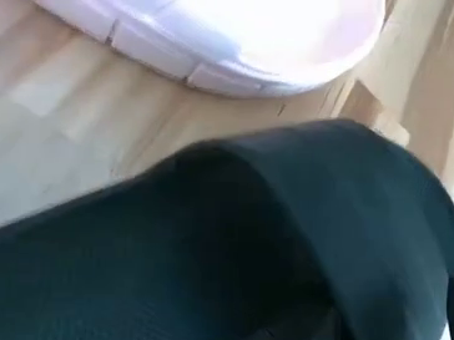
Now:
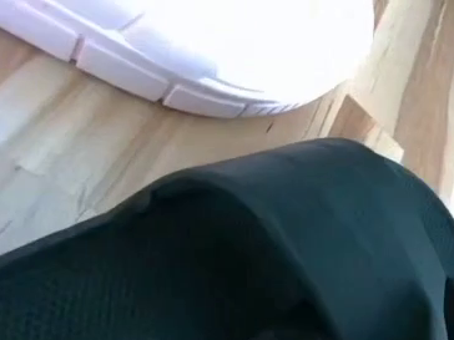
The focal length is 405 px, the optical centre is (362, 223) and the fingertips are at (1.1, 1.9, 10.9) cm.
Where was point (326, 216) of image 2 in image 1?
[333, 191]
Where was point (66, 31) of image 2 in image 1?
[104, 14]
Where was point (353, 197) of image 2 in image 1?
[354, 174]
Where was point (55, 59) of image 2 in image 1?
[93, 39]
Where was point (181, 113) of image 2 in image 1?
[203, 93]
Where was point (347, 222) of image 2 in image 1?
[352, 199]
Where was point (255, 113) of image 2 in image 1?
[269, 94]
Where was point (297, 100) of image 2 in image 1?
[309, 83]
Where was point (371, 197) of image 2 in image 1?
[373, 176]
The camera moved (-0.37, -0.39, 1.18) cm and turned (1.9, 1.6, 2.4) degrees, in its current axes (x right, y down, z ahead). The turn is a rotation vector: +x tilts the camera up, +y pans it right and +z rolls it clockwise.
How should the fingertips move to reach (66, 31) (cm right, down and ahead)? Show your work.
Same point in image 1: (104, 14)
Lens distortion: small
Without the rotation = (104, 14) rotated by (-1.9, -1.6, -2.4) degrees = (84, 38)
Disparity in x = 84 - 66 = 18 px
Pixels from centre = 84 - 362 = -278 px
Depth = (focal length · move right - pixels from centre · move ahead) / disparity = (405 · (-0.37) - (-278) · 1.18) / 18 = (-149.85 - (-328.04)) / 18 = 178.19 / 18 = 9.9 cm
Right of the camera = (x - centre x) · depth / focal length = (66 - 362) · 9.9 / 405 = -7.2 cm
Down from the camera = (y - centre y) · depth / focal length = (31 - 223) · 9.9 / 405 = -4.7 cm
Offset = (right, down, depth) - fingertips = (-7.2, -4.7, 9.9) - (1.1, 1.9, 10.9) = (-8.3, -6.6, -1.0) cm
Between the fingers? no
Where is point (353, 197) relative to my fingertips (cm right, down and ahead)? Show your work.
Same point in image 1: (354, 174)
Lens distortion: small
Without the rotation = (354, 174) rotated by (-1.9, -1.6, -2.4) degrees = (341, 188)
Disparity in x = 341 - 353 = -12 px
Pixels from centre = 341 - 362 = -21 px
Depth = (focal length · move right - pixels from centre · move ahead) / disparity = (405 · (-0.37) - (-21) · 1.18) / (-12) = (-149.85 - (-24.78)) / (-12) = -125.07 / (-12) = 10.4 cm
Right of the camera = (x - centre x) · depth / focal length = (353 - 362) · 10.4 / 405 = -0.2 cm
Down from the camera = (y - centre y) · depth / focal length = (197 - 223) · 10.4 / 405 = -0.7 cm
Offset = (right, down, depth) - fingertips = (-0.2, -0.7, 10.4) - (1.1, 1.9, 10.9) = (-1.3, -2.6, -0.5) cm
Between the fingers? no
